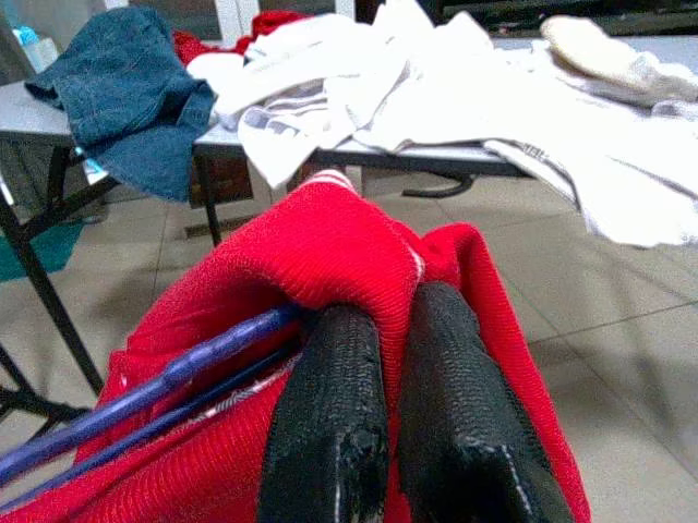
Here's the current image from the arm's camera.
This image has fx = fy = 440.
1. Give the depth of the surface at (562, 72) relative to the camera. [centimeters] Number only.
52.9
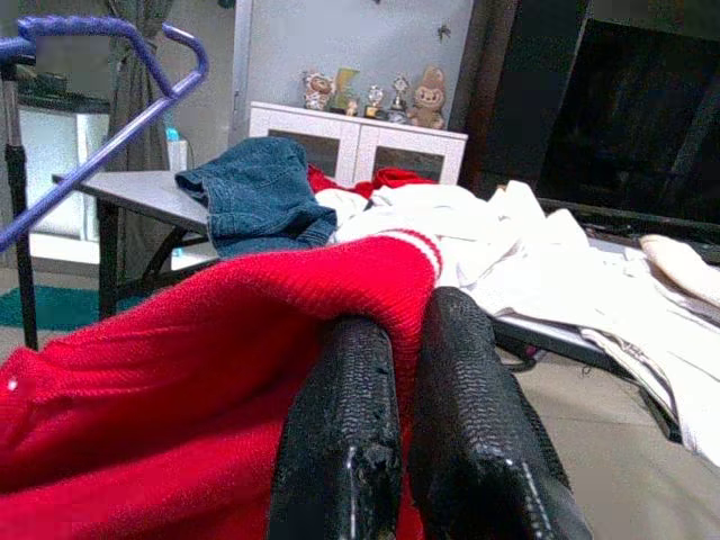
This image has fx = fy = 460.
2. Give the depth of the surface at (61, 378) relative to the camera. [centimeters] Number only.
11.5
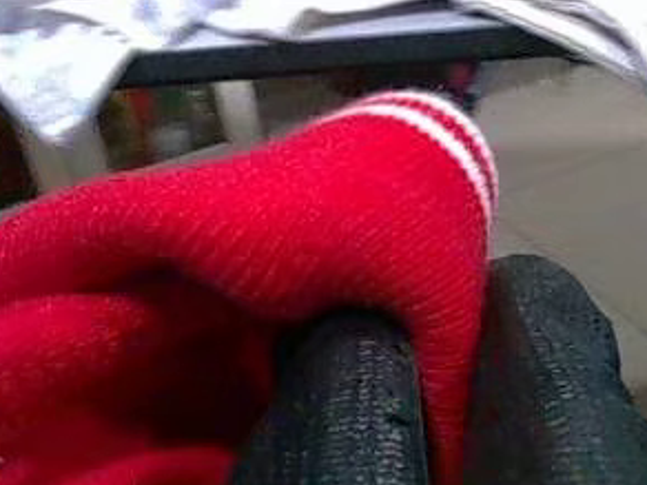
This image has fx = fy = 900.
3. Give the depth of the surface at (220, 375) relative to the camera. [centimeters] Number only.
8.8
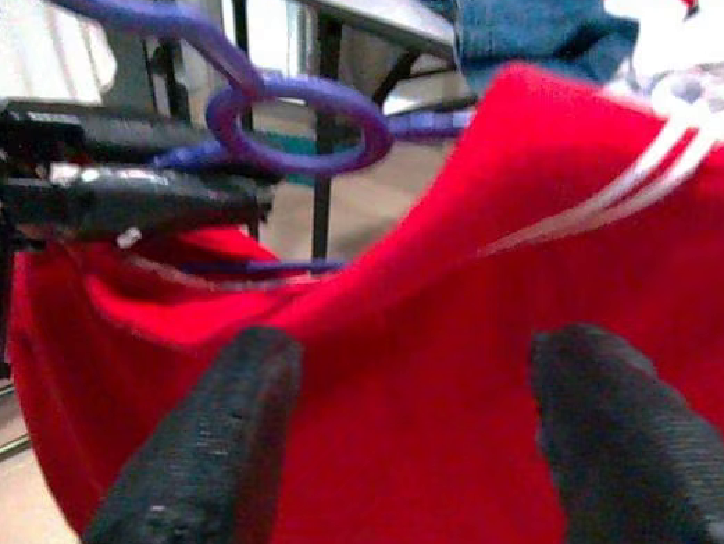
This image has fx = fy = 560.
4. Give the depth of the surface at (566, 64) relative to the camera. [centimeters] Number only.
56.6
